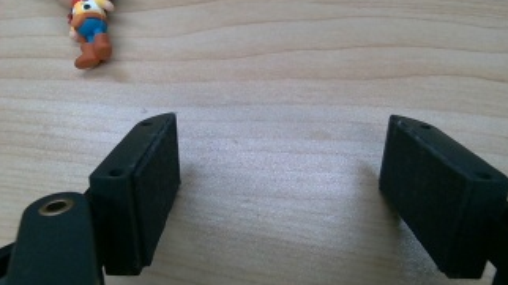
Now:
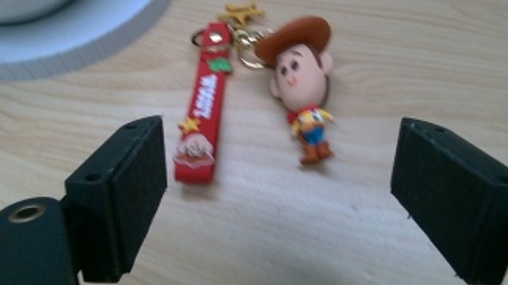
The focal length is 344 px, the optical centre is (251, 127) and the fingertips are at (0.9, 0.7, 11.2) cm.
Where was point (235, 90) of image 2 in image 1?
out of view
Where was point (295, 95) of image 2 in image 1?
out of view
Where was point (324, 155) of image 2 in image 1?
[103, 51]
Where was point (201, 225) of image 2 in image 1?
out of view
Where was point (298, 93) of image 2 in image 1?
out of view
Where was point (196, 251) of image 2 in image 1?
out of view
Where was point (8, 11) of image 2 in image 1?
out of view
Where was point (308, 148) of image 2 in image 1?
[85, 48]
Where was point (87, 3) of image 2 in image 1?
out of view
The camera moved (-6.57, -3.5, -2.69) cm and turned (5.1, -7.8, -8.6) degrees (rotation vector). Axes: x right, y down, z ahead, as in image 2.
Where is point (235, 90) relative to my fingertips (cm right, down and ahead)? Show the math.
Same point in image 1: out of view, so can't triangulate
Depth ~ 19.1 cm
Right of the camera = (x - centre x) * depth / focal length = (235 - 251) * 19.1 / 344 = -0.9 cm
Down from the camera = (y - centre y) * depth / focal length = (90 - 127) * 19.1 / 344 = -2.1 cm
Offset = (right, down, depth) - fingertips = (-0.9, -2.1, 19.1) - (0.9, 0.7, 11.2) = (-1.8, -2.8, 7.9) cm
Is that point where the fingertips would close? no
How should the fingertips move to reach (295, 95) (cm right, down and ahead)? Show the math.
Same point in image 1: out of view, so can't triangulate
Depth ~ 16.4 cm
Right of the camera = (x - centre x) * depth / focal length = (295 - 251) * 16.4 / 344 = 2.1 cm
Down from the camera = (y - centre y) * depth / focal length = (95 - 127) * 16.4 / 344 = -1.5 cm
Offset = (right, down, depth) - fingertips = (2.1, -1.5, 16.4) - (0.9, 0.7, 11.2) = (1.2, -2.2, 5.2) cm
Is that point where the fingertips would close? no
